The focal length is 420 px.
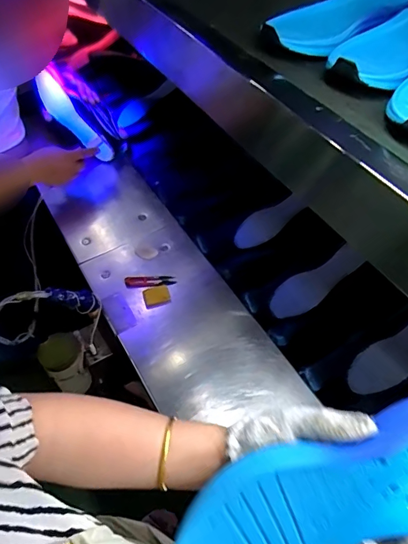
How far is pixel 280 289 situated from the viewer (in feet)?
2.904

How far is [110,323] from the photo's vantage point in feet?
2.654

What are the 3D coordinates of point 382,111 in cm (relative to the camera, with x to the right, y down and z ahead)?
(20.3, -18.3, 48.8)

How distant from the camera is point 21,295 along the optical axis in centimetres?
67.3

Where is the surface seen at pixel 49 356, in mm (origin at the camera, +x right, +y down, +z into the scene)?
(-302, 165, 811)

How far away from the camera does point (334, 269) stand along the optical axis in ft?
2.841

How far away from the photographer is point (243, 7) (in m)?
0.910

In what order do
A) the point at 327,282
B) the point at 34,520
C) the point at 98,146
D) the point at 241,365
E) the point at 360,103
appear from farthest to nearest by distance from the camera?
the point at 98,146
the point at 327,282
the point at 241,365
the point at 360,103
the point at 34,520

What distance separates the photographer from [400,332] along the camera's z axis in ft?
2.574

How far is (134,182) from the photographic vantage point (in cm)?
103.9

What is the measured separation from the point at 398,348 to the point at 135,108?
101.9 centimetres

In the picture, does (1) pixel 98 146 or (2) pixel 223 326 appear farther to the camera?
(1) pixel 98 146

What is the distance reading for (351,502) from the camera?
321 millimetres

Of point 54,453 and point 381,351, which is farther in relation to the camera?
point 381,351

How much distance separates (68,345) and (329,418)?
2.027ft

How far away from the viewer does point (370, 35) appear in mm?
573

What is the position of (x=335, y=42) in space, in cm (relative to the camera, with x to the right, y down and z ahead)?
(17.1, -29.9, 55.6)

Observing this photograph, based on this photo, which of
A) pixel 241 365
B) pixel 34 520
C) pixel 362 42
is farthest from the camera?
pixel 241 365

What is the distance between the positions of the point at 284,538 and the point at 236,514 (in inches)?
1.71

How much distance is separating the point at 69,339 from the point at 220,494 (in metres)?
0.574

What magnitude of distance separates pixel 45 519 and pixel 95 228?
31.36 inches

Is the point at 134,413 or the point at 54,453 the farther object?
the point at 134,413

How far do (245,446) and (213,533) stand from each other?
66 millimetres
